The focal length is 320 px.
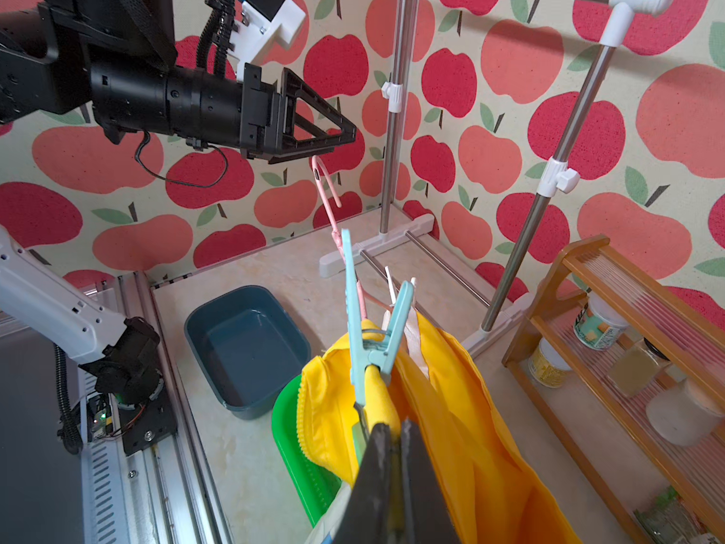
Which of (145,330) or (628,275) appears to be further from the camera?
(145,330)

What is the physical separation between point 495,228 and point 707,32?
475mm

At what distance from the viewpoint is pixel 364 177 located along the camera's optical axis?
0.997 meters

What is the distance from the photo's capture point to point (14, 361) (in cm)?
65.1

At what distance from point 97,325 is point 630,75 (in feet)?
2.911

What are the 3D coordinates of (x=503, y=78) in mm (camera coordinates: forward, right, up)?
(654, 308, 393)

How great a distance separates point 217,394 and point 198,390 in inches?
4.06

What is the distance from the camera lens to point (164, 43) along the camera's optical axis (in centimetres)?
23.7

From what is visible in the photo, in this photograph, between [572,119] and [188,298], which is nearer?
[572,119]

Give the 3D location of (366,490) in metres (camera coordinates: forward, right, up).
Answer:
(0.072, 0.001, -0.044)

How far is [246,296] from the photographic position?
2.361 feet

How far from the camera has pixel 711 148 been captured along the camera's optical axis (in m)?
0.427

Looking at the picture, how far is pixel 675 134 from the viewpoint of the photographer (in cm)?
45.6

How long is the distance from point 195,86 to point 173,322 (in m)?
0.584

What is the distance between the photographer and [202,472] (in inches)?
21.13

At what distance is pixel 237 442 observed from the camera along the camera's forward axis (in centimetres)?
56.1

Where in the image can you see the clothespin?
(374, 356)
